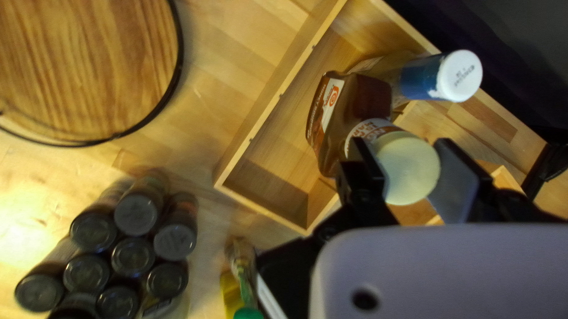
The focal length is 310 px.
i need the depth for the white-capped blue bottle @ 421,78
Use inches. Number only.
10.9

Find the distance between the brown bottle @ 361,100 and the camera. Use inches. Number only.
8.5

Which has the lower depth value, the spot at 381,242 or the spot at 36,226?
spot at 381,242

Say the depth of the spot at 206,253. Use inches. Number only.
18.1

